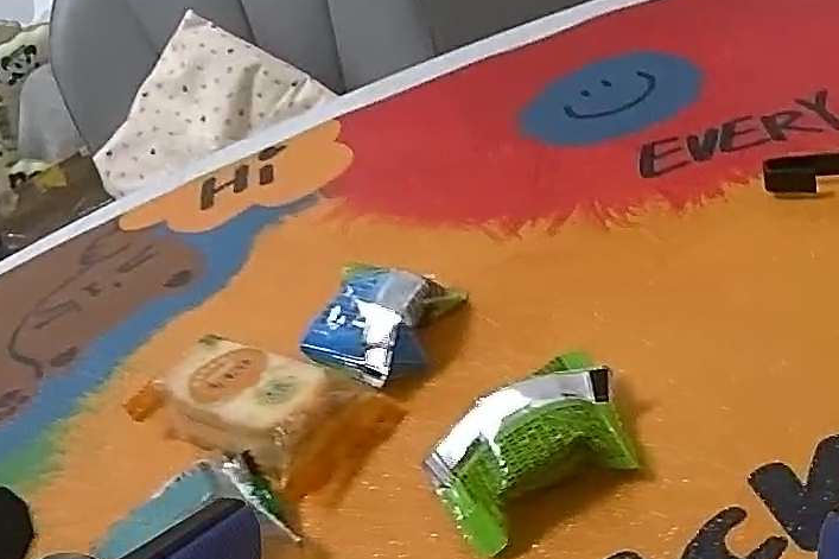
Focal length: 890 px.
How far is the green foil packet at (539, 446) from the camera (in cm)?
25.6
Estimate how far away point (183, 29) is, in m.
0.968
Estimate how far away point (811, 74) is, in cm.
39.8
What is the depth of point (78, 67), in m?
0.943
